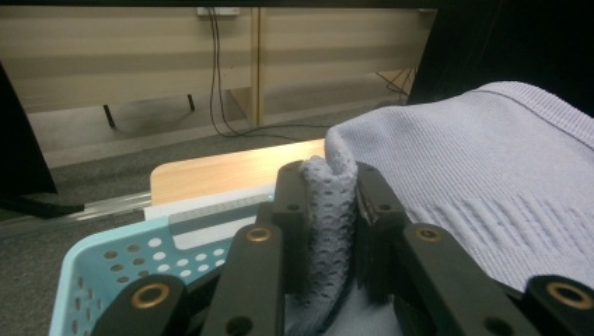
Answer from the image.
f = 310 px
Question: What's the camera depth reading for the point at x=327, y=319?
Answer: ~9.1 cm

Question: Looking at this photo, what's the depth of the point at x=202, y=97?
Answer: ~179.3 cm

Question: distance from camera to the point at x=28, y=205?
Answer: ~101.0 cm

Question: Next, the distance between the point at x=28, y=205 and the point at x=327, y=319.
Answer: ~129.5 cm

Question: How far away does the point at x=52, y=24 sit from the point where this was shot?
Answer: ~100.6 cm

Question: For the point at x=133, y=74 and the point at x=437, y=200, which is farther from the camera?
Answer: the point at x=133, y=74

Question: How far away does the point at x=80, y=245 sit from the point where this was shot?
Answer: ~20.8 cm

